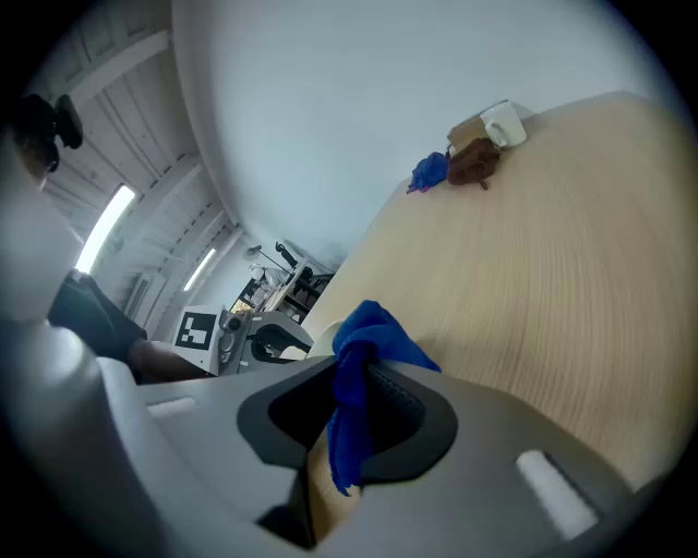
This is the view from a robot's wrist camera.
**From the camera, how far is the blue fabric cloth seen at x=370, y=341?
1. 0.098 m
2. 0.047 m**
1.

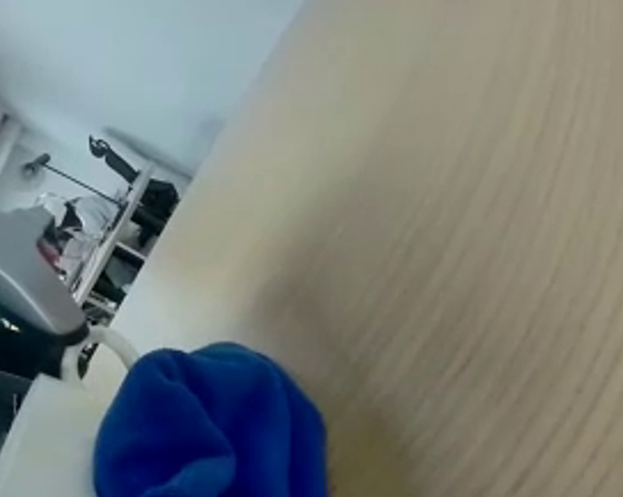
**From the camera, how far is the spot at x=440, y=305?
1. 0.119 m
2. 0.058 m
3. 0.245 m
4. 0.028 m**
1.

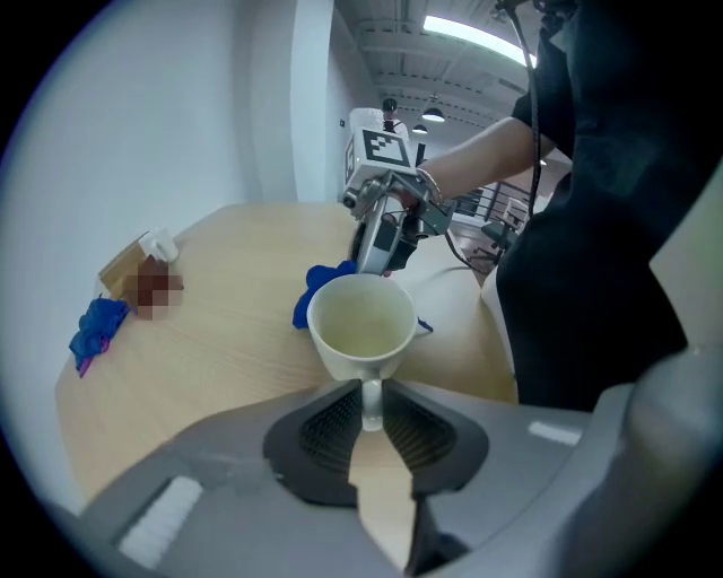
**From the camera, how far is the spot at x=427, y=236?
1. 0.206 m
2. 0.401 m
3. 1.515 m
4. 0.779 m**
1.

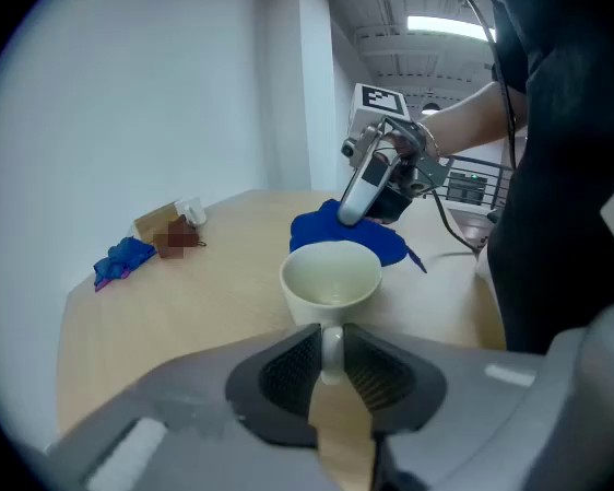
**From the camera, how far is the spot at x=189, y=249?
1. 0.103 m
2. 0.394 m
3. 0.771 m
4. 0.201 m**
2.

